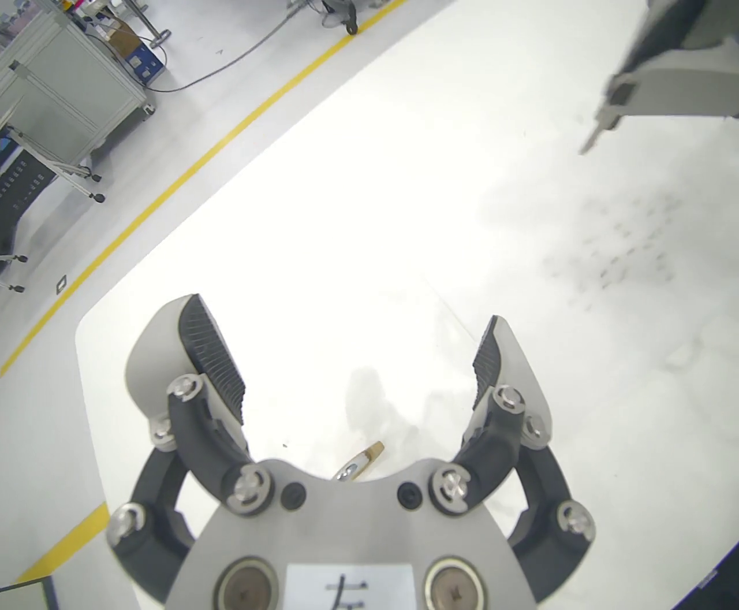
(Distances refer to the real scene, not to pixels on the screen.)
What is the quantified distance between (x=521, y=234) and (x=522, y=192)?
0.046 meters

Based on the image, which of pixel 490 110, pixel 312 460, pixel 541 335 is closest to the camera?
pixel 541 335

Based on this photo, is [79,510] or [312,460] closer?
[312,460]

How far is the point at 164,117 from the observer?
7.309ft

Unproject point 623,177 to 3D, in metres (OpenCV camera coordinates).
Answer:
(0.240, -0.118, 0.234)

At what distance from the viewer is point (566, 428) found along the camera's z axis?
7.69 inches

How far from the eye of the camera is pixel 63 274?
1.965 meters

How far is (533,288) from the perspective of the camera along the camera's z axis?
0.229m

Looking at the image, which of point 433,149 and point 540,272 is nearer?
point 540,272

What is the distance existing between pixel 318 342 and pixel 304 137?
0.947 feet

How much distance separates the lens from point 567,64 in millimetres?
291

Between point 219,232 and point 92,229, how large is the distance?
2.572 meters

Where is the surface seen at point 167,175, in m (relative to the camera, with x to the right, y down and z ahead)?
(-1.383, -0.942, 1.919)

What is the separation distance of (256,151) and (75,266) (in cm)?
165.2

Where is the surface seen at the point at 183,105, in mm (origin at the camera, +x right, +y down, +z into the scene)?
(-1475, -1671, 2189)

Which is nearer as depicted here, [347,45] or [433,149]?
[433,149]

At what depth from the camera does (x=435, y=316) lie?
0.247 metres

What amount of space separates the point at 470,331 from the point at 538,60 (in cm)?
34.3

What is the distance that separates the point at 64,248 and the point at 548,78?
3.175m

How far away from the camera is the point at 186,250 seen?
37.1 centimetres

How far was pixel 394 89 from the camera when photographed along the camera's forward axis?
1.159ft

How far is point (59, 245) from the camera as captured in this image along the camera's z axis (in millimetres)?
2128

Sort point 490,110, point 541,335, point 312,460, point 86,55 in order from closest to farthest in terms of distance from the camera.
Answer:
1. point 541,335
2. point 312,460
3. point 490,110
4. point 86,55
